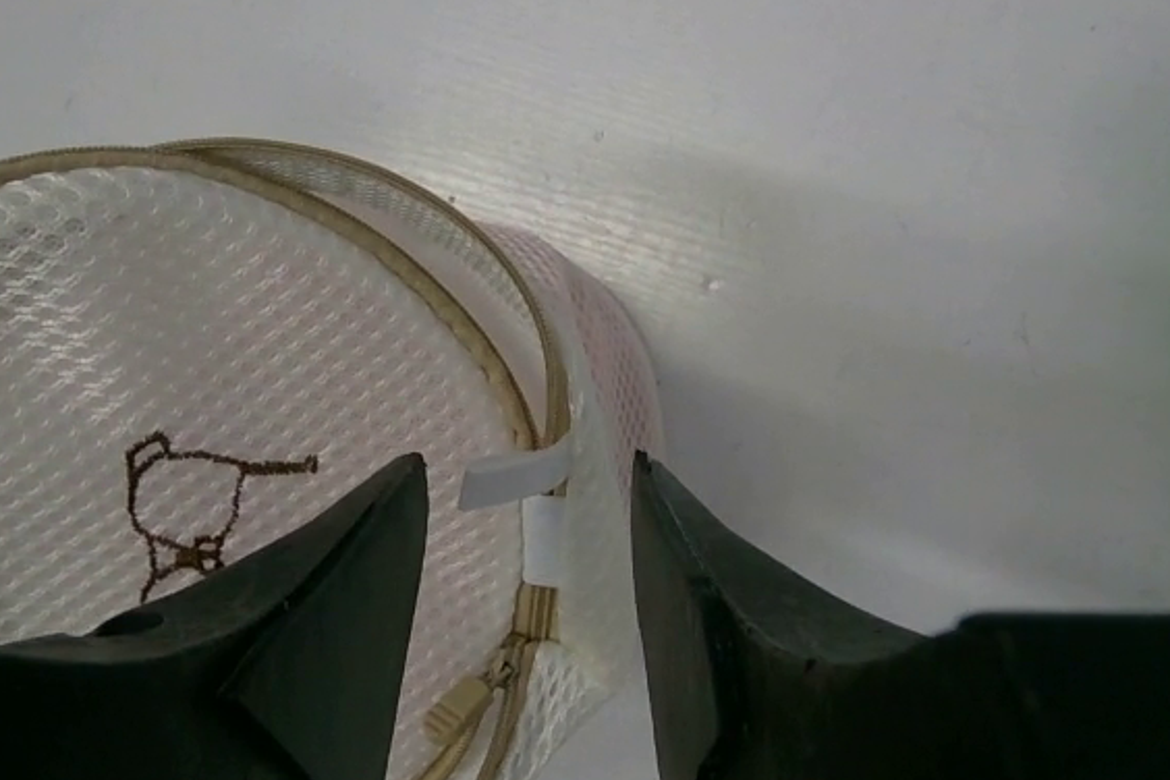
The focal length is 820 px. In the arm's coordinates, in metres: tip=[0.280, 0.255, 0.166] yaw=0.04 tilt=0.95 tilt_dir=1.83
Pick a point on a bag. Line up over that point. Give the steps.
Bag: at (152, 353)
Where the gripper would land: (547, 471)
Offset right in the picture ≈ -0.080 m
Offset up in the picture ≈ 0.024 m
Picture right, in the arm's axes = (cos(yaw), sin(yaw)) = (cos(0.04), sin(0.04)) = (0.999, 0.040)
Picture up, in the arm's axes = (-sin(yaw), cos(yaw)) = (-0.040, 0.999)
Move = offset right * picture right + offset up * picture up = -0.080 * (0.999, 0.040) + 0.024 * (-0.040, 0.999) = (-0.081, 0.021) m
New position = tip + move = (0.280, 0.255) + (-0.081, 0.021) = (0.199, 0.276) m
Length of the move = sqrt((-0.081)^2 + 0.021^2) = 0.084 m
Already lined up (within 0.02 m)? 0.084 >= 0.02, so no
